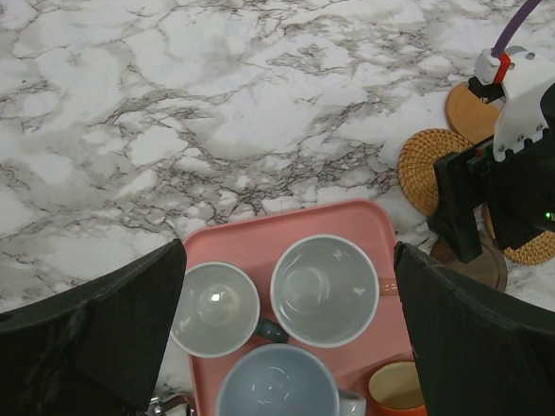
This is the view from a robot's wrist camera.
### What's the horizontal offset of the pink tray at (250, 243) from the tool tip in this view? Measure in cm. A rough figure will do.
5 cm left

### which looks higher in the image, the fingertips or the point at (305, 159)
the point at (305, 159)

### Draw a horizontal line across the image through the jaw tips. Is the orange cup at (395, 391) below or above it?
below

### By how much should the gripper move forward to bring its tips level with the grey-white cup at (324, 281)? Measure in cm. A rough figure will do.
roughly 8 cm

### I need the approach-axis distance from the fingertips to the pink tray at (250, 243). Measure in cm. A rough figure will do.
roughly 13 cm

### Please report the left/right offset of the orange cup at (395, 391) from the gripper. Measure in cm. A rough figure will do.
9 cm right

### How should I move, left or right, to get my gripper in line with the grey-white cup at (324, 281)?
right

